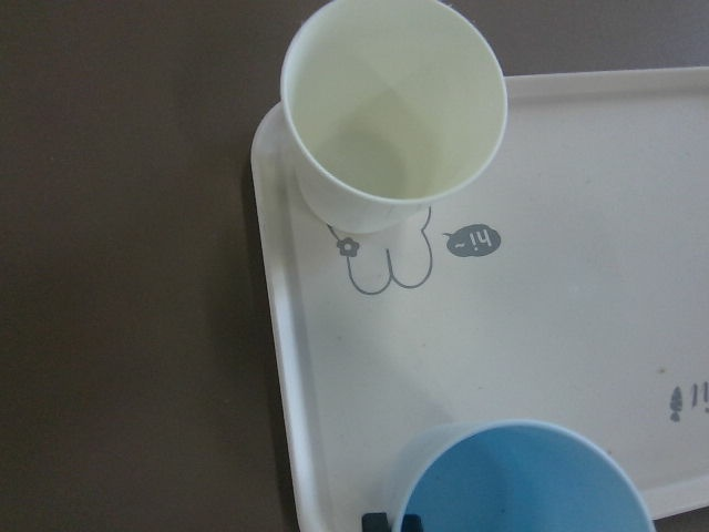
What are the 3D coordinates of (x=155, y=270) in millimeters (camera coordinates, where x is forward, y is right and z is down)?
(231, -89, 1)

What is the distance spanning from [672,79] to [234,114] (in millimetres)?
244

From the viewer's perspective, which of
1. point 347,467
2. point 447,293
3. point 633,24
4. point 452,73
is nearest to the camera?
point 452,73

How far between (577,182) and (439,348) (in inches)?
4.64

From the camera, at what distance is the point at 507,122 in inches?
10.71

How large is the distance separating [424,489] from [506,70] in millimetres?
218

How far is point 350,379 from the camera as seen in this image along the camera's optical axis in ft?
0.774

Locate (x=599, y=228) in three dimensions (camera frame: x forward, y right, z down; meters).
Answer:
(0.271, 0.129, -0.021)

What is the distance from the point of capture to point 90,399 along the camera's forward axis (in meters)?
0.217

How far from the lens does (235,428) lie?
225mm

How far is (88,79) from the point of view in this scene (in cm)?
24.0

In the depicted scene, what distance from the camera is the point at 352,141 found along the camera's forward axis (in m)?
0.251

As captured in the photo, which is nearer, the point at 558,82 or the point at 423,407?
the point at 423,407

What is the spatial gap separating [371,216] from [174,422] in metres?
0.123

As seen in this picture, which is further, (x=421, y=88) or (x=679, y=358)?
(x=679, y=358)

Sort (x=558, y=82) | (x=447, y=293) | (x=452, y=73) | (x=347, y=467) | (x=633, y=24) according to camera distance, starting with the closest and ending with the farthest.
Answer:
(x=452, y=73) → (x=347, y=467) → (x=447, y=293) → (x=558, y=82) → (x=633, y=24)

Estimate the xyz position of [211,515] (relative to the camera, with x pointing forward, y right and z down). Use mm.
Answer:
(218, -61, 104)

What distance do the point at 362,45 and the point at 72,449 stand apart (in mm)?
201

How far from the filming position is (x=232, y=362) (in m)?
0.229

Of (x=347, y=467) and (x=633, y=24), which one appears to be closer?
(x=347, y=467)

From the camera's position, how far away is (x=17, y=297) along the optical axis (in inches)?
8.63

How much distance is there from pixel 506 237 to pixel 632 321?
79 mm

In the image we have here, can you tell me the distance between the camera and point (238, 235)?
239mm
